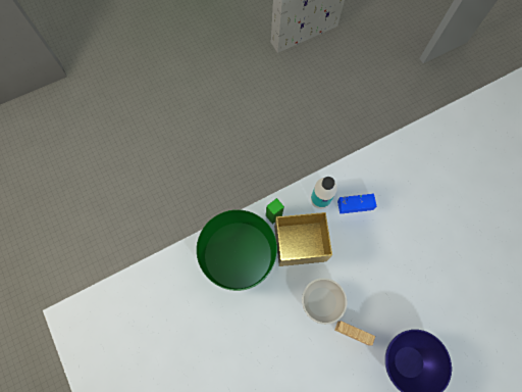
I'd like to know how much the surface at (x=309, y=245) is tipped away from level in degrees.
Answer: Around 0°
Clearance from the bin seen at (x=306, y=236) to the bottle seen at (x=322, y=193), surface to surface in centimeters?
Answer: Around 4 centimetres
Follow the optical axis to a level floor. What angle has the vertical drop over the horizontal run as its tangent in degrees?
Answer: Around 71°
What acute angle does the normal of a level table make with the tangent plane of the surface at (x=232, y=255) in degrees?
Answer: Around 90°
